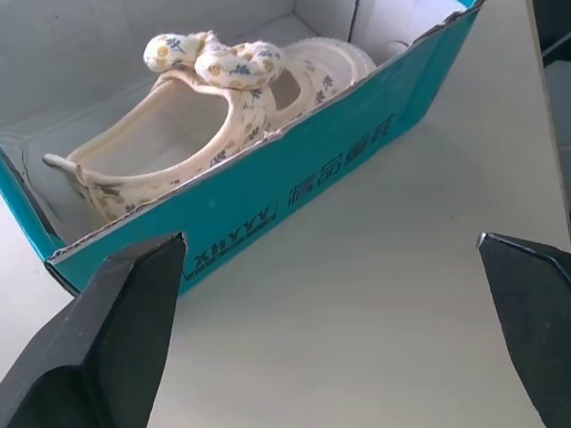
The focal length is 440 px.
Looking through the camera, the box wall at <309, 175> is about 225 millimetres away.
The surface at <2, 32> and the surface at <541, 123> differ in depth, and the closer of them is the surface at <2, 32>.
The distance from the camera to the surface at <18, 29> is 216 millimetres.
